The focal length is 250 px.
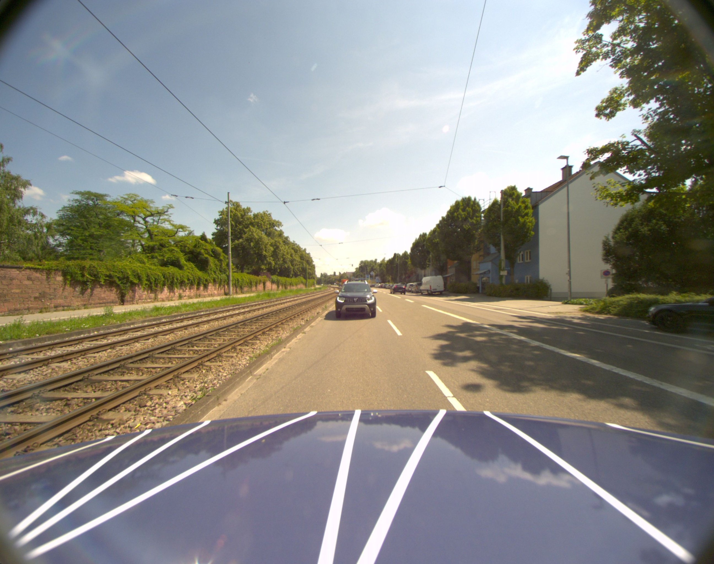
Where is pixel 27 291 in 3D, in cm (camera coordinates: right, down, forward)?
(-1441, 30, 1092)

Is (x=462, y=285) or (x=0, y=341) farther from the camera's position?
(x=462, y=285)

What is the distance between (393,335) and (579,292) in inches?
1050

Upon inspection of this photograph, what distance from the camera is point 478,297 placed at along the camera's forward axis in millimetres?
26854

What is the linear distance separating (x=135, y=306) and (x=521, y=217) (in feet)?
101

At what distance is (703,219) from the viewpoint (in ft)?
39.9

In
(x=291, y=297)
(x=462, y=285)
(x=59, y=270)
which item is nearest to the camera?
(x=59, y=270)

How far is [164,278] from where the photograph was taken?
1838cm

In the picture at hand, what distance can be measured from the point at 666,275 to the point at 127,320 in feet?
83.6

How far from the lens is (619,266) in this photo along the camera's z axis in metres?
15.6

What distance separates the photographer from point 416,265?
188 feet

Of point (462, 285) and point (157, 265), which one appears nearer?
point (157, 265)

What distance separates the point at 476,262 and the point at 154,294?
3867 centimetres

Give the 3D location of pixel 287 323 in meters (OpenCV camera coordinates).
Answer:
(-3.01, 1.67, 10.72)

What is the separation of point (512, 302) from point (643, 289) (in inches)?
283

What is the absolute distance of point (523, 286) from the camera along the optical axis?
2446 centimetres

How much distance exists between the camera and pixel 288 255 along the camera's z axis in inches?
2280

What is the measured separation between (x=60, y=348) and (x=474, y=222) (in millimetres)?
36212

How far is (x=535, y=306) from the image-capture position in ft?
56.2

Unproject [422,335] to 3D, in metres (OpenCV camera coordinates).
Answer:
(1.97, 1.57, 7.75)

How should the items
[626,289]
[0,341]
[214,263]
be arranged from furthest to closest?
1. [214,263]
2. [626,289]
3. [0,341]

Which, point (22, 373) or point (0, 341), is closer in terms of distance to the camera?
point (22, 373)

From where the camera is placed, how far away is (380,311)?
1435cm
